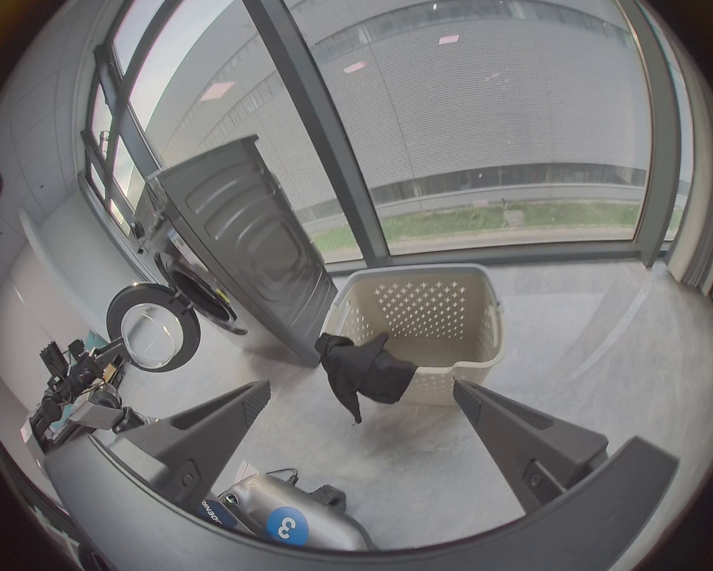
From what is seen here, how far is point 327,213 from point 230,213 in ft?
1.887

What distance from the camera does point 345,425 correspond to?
59.1cm

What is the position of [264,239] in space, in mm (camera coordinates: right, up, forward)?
(-293, 146, 588)

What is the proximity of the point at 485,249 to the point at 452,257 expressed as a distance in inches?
6.93

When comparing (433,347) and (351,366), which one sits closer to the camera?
(351,366)

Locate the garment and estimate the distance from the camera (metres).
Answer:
(363, 370), 0.368 metres

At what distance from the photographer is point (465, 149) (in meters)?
0.580

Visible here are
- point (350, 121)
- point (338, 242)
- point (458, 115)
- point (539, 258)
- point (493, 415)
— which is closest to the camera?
point (493, 415)

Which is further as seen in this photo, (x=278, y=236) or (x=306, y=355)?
(x=306, y=355)

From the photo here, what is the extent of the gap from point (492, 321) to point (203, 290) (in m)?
1.065

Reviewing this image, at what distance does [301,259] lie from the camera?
0.745 metres

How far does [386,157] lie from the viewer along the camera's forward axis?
2.318ft

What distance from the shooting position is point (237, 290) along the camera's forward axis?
0.500 m

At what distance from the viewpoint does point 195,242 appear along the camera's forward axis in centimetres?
39.4

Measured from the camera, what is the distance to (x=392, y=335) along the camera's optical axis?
0.745m

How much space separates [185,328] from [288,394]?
0.571 meters

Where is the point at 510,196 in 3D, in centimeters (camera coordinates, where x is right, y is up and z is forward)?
(63.3, 36.3, 64.3)

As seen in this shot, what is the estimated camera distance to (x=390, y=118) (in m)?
0.586
